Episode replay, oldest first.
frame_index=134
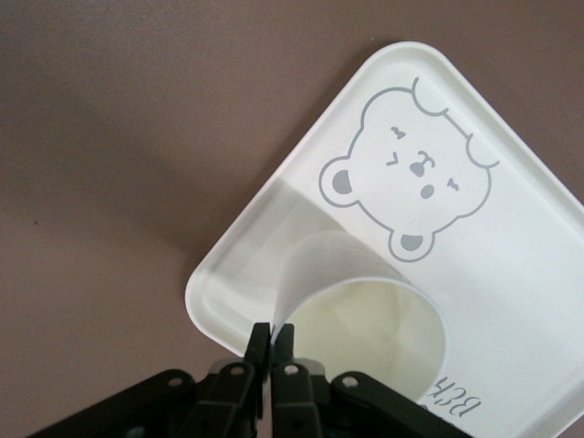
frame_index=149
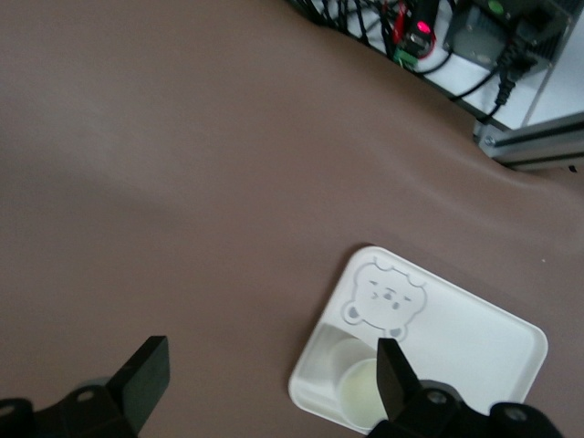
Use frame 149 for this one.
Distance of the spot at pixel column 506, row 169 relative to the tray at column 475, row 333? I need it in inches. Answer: Straight line: 8.6 inches.
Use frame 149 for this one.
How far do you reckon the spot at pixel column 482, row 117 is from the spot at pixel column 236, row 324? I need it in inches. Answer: Best guess: 16.0 inches.
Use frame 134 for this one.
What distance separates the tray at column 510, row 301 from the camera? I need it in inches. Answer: The camera is 10.0 inches from the tray at column 510, row 301.
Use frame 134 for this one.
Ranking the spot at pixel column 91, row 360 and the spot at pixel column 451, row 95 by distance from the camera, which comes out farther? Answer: The spot at pixel column 91, row 360 is the farther one.
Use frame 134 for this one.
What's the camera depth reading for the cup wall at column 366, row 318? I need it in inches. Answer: About 8.3 inches from the camera.
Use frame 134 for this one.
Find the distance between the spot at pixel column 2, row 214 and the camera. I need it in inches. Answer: It's roughly 8.3 inches from the lens.
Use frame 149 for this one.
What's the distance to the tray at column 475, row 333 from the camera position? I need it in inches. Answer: Roughly 18.3 inches.
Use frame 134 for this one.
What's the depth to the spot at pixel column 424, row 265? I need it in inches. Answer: That's 9.4 inches.
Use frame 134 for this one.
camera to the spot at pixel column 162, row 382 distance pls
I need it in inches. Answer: Estimated at 4.3 inches.
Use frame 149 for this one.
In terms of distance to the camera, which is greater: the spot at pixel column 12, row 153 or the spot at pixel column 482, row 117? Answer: My answer is the spot at pixel column 482, row 117.
